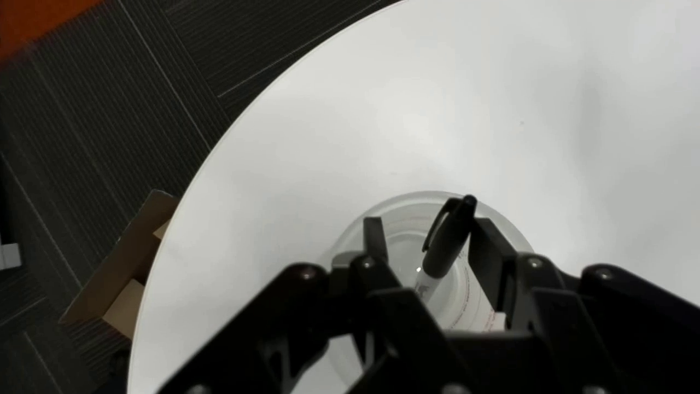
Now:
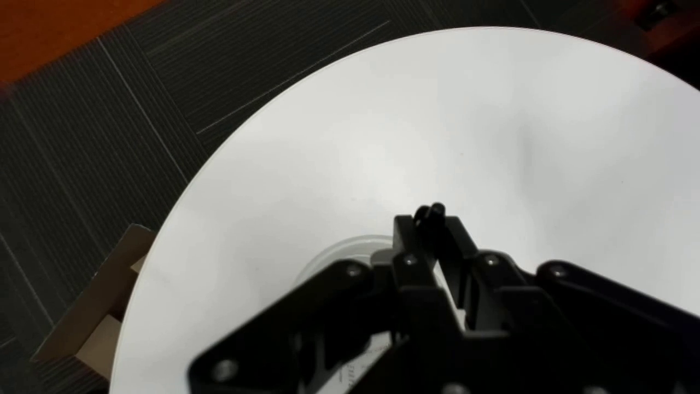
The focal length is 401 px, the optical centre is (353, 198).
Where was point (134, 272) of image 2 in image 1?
[157, 240]
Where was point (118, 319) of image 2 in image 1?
[141, 286]
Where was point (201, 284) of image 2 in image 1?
[221, 265]
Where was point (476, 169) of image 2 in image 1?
[536, 143]
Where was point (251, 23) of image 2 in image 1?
out of view
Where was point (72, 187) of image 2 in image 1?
[94, 150]
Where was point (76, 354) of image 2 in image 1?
[103, 316]
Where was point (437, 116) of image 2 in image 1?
[493, 79]
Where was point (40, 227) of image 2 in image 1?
[65, 190]
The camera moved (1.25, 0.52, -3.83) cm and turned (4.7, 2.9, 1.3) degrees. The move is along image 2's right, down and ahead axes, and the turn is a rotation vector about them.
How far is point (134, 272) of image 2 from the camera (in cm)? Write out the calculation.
Match in image 1: (157, 240)
Lens distortion: small
Without the rotation = (157, 240) rotated by (-4.7, -2.9, -1.3) degrees = (130, 280)
Disparity in y = 280 − 272 = 8 px, too small to triangulate
Depth by eye ≈ 85.6 cm
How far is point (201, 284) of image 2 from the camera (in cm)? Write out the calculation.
Match in image 1: (221, 265)
Lens distortion: small
Without the rotation = (221, 265) rotated by (-4.7, -2.9, -1.3) degrees = (198, 304)
Disparity in y = 304 − 284 = 20 px
Pixels from centre = 304 − 198 = 106 px
Depth = (focal length × move down − pixels from centre × move ahead) / disparity = (401 × 0.52 − 106 × (-3.83)) / 20 = (208.52 − (-405.98)) / 20 = 614.5 / 20 = 30.7 cm
